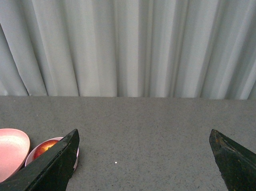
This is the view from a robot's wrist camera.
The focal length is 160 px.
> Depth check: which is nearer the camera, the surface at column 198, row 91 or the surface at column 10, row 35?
The surface at column 10, row 35.
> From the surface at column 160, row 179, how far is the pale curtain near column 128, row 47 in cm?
46.7 cm.
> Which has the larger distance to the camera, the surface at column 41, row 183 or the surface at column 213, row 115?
The surface at column 213, row 115.
